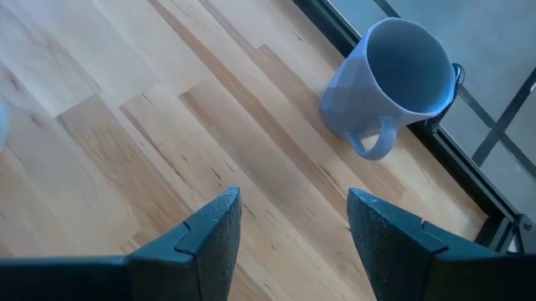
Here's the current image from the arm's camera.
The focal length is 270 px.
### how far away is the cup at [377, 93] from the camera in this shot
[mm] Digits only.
202

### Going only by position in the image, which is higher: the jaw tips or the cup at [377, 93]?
the cup at [377, 93]

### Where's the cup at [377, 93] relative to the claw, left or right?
right

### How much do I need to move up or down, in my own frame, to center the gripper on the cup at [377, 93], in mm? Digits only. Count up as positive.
26

